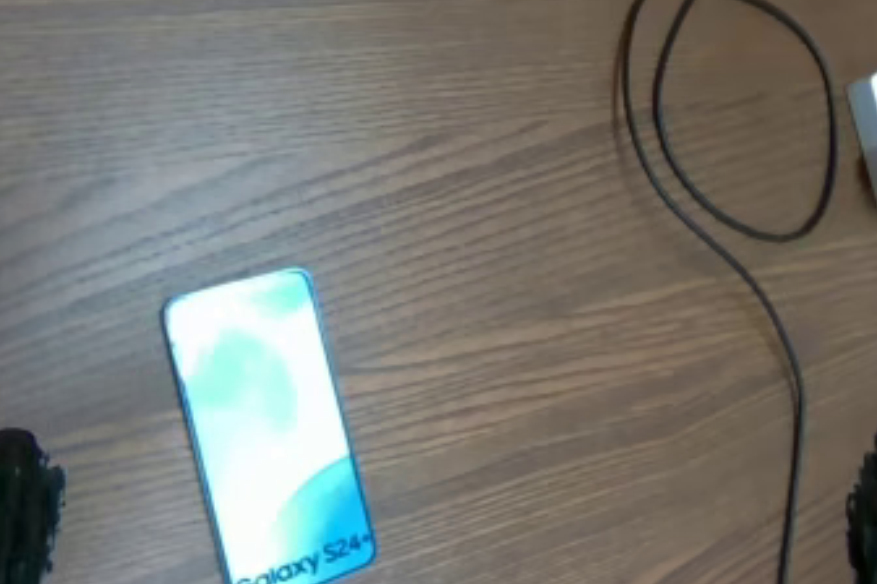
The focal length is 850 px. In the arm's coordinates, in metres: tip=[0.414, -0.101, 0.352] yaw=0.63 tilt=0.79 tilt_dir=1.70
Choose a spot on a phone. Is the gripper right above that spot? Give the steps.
Phone: at (241, 329)
Going straight down, the gripper lands at: (137, 389)
Error right in the picture ≈ 0.047 m
Error up in the picture ≈ 0.030 m
Picture right, in the arm's axes = (cos(yaw), sin(yaw)) = (cos(0.63), sin(0.63)) = (0.808, 0.589)
Picture up, in the arm's axes = (-sin(yaw), cos(yaw)) = (-0.589, 0.808)
Move = error right · picture right + error up · picture up = 0.047 · (0.808, 0.589) + 0.030 · (-0.589, 0.808) = (0.020, 0.052) m
Goal = tip + move = (0.414, -0.101) + (0.020, 0.052) = (0.434, -0.049) m
Distance to move = √(0.020² + 0.052²) = 0.056 m
Lined up (within 0.02 m)? 0.056 ≥ 0.02, so no
